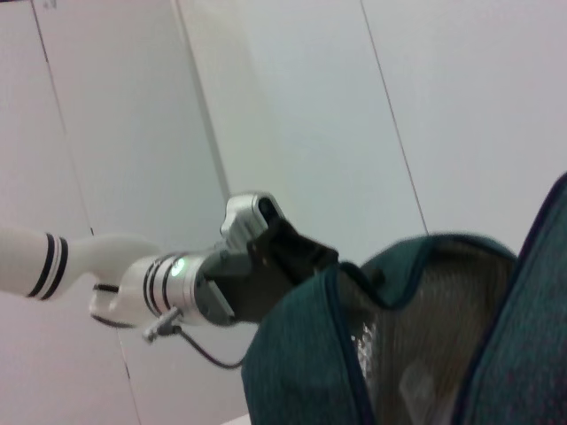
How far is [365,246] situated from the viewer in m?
0.833

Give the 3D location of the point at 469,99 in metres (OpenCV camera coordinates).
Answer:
(0.197, -0.127, 0.595)

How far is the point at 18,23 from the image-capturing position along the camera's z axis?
1.316 metres

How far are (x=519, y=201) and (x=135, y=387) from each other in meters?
1.034

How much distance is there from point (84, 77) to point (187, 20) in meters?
0.291

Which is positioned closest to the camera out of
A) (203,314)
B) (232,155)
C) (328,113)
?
(203,314)

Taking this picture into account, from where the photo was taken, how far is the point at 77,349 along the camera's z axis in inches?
49.82

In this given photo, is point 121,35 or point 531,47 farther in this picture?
point 121,35

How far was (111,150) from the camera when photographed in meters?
1.327

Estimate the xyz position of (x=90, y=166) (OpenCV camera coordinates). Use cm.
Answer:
(-48.3, -11.6, 131.1)

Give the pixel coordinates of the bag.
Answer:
(301, 353)

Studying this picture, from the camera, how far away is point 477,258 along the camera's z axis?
254mm

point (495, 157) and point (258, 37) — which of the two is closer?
point (495, 157)

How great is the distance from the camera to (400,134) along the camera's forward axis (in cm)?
70.3

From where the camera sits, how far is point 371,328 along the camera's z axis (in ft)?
0.808

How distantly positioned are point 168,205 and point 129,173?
0.122 meters

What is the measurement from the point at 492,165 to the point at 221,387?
3.205 feet

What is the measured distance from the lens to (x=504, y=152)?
573 mm
